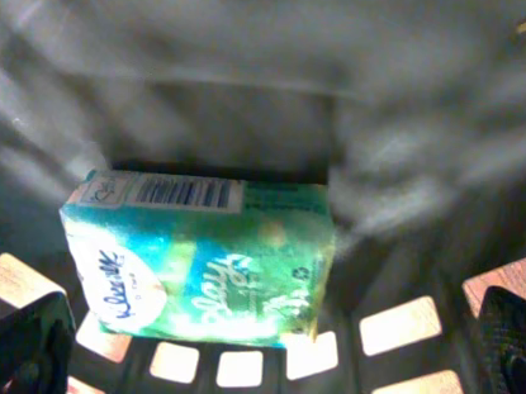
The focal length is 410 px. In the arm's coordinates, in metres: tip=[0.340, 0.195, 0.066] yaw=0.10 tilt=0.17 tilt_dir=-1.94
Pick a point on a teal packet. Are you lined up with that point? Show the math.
Teal packet: at (203, 250)
Going straight down, the gripper lands at: (282, 238)
Offset right in the image ≈ -0.022 m
Offset up in the image ≈ -0.003 m
Image right, in the arm's axes = (cos(yaw), sin(yaw)) = (cos(0.10), sin(0.10)) = (0.995, 0.100)
Image up, in the arm's axes = (-sin(yaw), cos(yaw)) = (-0.100, 0.995)
Move = offset right × image right + offset up × image up = -0.022 × (0.995, 0.100) + (-0.003) × (-0.100, 0.995) = (-0.022, -0.005) m
New position = tip + move = (0.340, 0.195) + (-0.022, -0.005) = (0.318, 0.190) m
Distance to move = √((-0.022)² + (-0.005)²) = 0.023 m
Lined up (within 0.02 m)? 0.023 ≥ 0.02, so no
